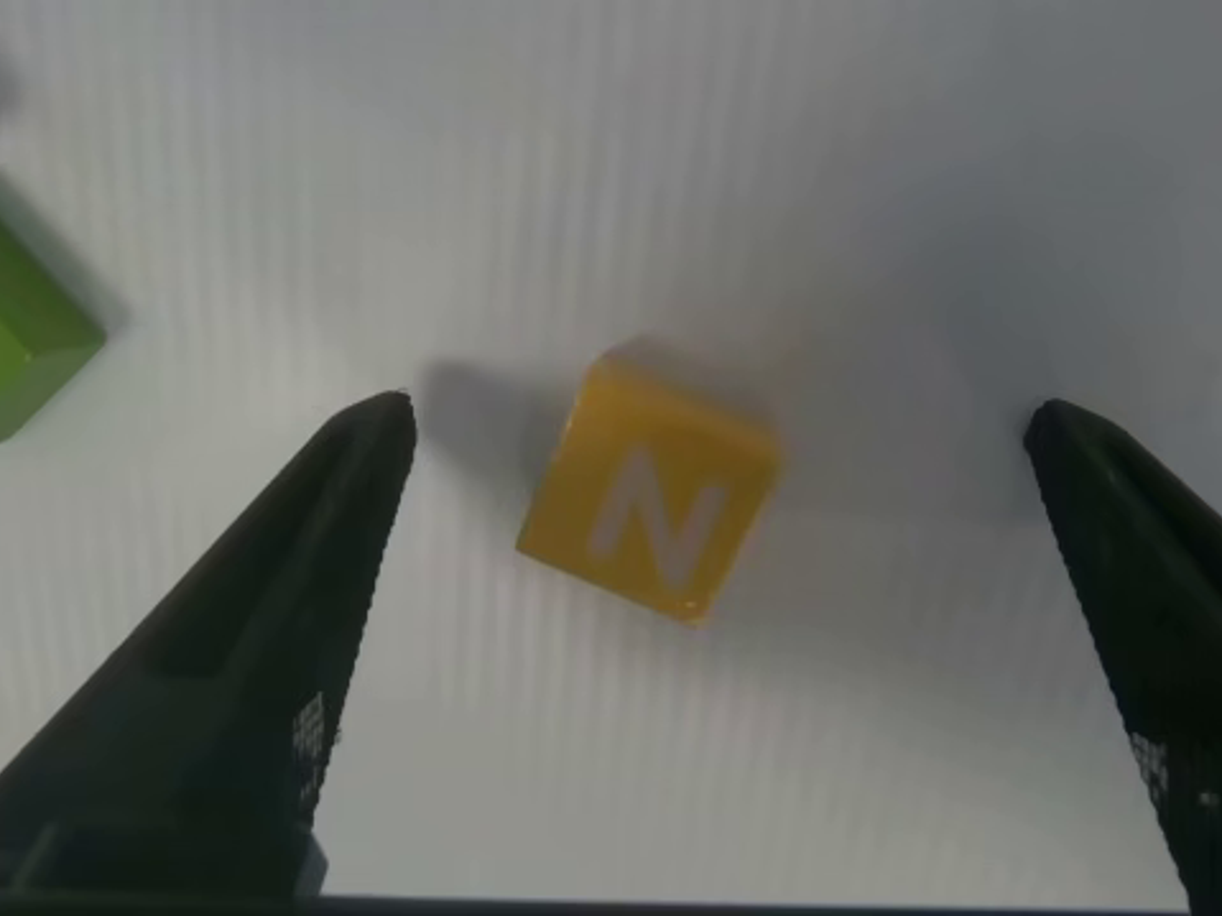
What width must the gripper clear to close on the block located at (x=662, y=473)? In centimetres, please. Close to 2.9 centimetres.
So how far away from us is the block located at (x=662, y=473) in this picture? In centimetres, please. 11.5 centimetres or so.
